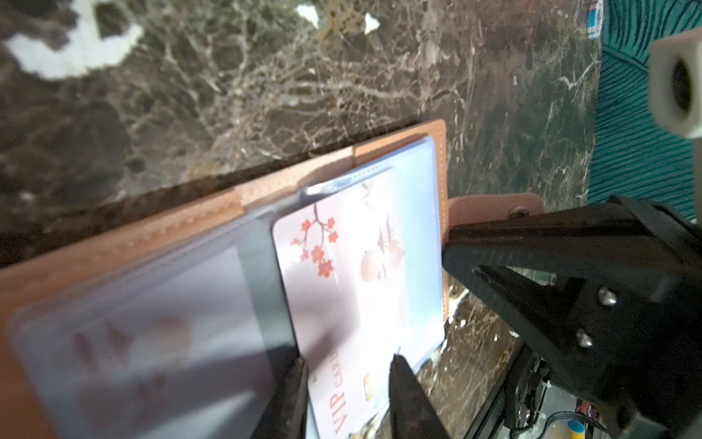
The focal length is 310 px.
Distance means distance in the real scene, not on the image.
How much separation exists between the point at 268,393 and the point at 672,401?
13.7cm

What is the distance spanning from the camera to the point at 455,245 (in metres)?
0.15

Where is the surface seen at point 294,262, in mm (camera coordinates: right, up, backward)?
(-16, -11, -88)

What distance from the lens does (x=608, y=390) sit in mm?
132

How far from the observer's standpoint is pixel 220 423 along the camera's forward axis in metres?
0.08

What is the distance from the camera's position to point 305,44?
9.0 cm

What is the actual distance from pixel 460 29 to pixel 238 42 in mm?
120

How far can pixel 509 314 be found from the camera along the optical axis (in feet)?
0.49

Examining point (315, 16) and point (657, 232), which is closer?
point (315, 16)

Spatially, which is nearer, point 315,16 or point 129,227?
point 129,227

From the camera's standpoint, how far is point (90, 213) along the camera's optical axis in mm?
62

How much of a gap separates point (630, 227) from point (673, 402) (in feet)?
0.20

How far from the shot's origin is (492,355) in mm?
256

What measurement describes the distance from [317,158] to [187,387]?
0.07 m

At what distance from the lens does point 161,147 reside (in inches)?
2.69

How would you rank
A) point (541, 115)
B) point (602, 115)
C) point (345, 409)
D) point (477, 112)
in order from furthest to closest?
point (602, 115) > point (541, 115) > point (477, 112) > point (345, 409)

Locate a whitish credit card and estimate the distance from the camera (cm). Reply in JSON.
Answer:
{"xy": [343, 265], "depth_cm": 10.2}

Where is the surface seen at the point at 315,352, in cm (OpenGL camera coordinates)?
(-1.2, -3.9, -10.0)
